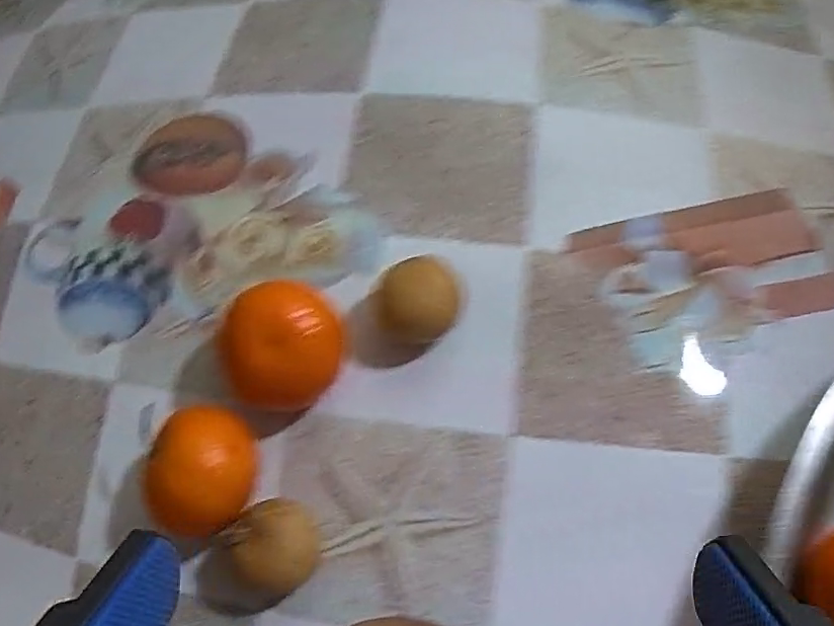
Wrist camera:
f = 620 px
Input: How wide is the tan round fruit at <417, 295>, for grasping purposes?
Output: Around 2.5 cm.
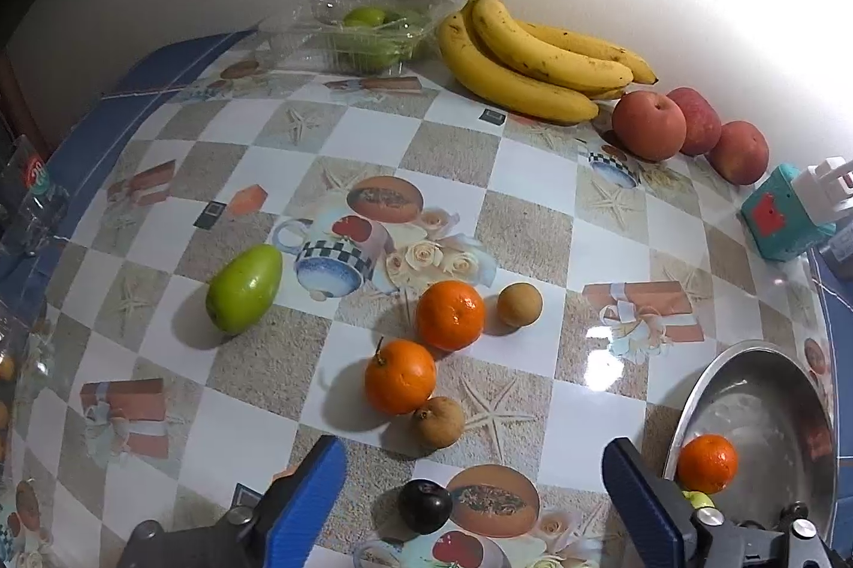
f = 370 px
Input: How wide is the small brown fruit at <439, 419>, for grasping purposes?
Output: Around 2.5 cm.
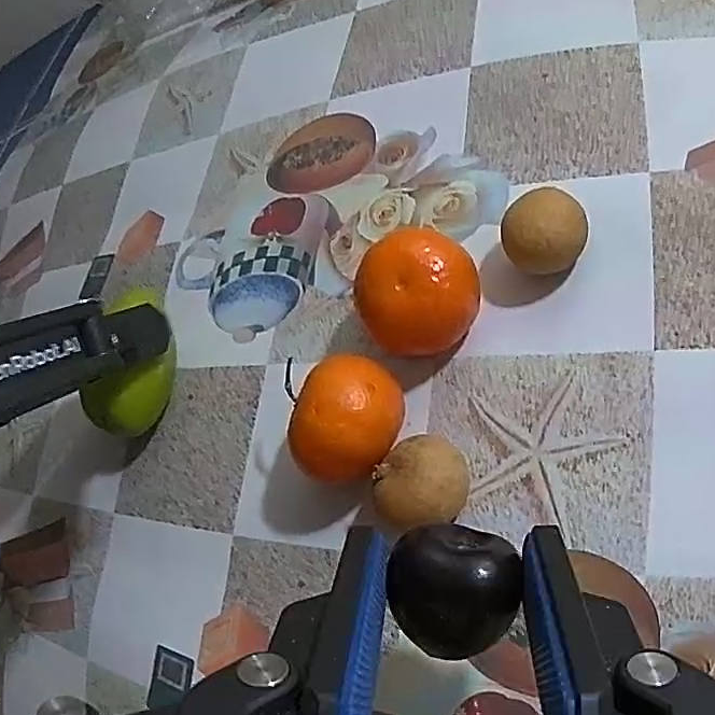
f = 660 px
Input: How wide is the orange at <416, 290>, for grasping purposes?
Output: Around 3.6 cm.
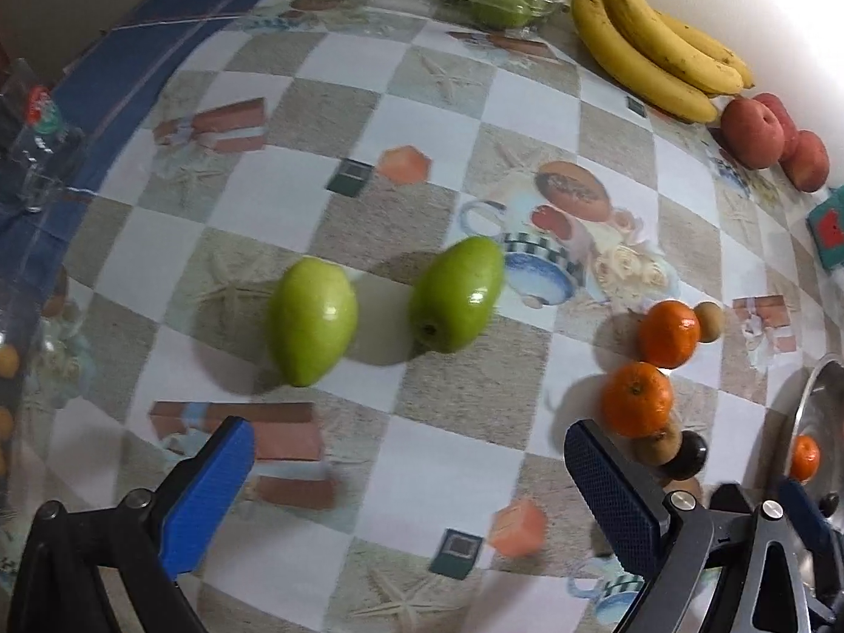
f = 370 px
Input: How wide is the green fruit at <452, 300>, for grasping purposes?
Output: Around 3.2 cm.
